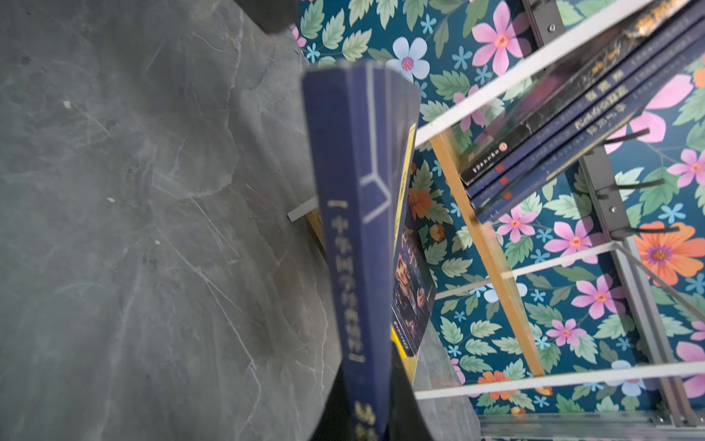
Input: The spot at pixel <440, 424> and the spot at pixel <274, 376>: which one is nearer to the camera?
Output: the spot at pixel <274, 376>
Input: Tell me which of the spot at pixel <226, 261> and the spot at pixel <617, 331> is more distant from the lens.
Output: the spot at pixel <617, 331>
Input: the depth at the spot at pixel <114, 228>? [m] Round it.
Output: 0.18m
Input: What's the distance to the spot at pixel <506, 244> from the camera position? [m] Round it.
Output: 0.53m
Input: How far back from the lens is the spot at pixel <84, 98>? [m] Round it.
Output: 0.19m
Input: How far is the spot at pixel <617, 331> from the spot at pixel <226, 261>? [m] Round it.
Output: 0.73m
